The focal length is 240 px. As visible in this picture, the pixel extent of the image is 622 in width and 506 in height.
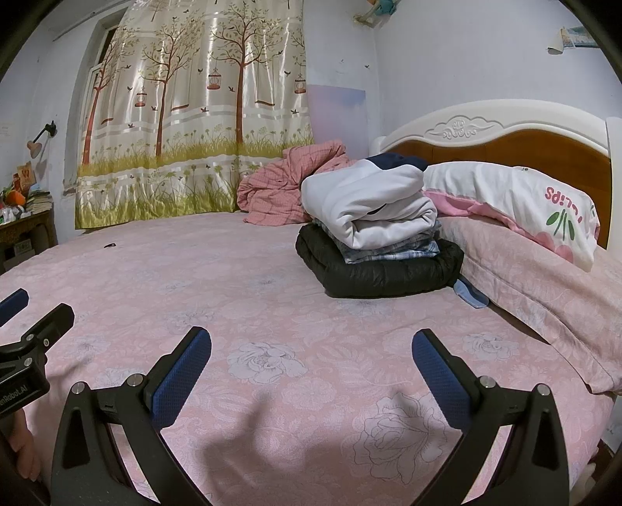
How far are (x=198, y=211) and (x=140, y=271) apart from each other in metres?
0.882

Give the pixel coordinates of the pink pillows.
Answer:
(544, 280)

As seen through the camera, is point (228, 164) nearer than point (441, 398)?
No

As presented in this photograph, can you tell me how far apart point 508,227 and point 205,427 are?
441 mm

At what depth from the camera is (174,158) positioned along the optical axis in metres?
1.114

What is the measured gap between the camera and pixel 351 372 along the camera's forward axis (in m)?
0.208

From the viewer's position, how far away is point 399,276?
337mm

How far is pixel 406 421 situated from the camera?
14.3cm

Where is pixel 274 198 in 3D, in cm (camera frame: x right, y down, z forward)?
(-15.7, -26.8, 102.3)

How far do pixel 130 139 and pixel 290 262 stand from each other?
1.332 meters

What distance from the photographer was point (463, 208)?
0.352 meters

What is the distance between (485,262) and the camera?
0.287 meters

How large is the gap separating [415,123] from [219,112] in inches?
40.71

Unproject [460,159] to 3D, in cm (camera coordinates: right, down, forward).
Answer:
(57.5, -38.3, 71.8)

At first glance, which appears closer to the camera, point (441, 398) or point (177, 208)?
point (441, 398)

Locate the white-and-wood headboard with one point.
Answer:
(524, 132)

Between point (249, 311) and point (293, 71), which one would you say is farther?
point (293, 71)

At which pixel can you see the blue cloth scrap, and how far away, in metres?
(472, 296), 0.307 metres

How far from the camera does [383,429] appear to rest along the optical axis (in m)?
0.141

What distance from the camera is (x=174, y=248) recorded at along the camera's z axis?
64.1 centimetres
